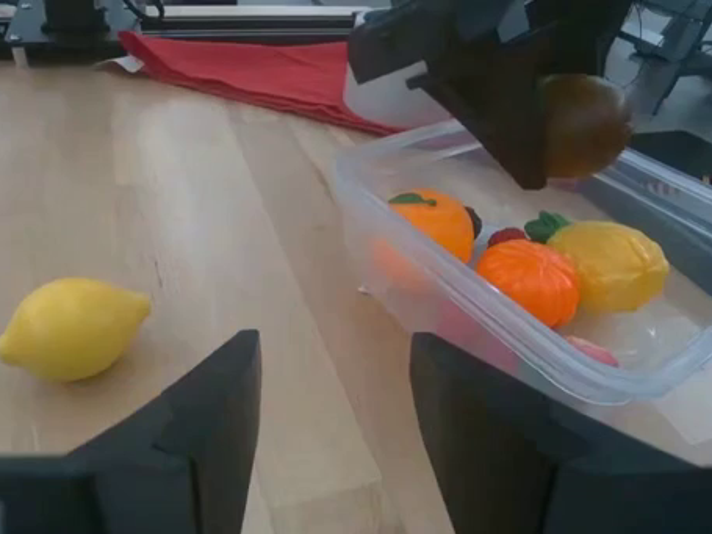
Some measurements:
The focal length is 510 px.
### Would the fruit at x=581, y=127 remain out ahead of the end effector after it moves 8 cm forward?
yes

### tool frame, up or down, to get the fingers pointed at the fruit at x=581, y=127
up

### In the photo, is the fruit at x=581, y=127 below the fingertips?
no

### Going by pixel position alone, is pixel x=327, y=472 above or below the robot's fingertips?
below

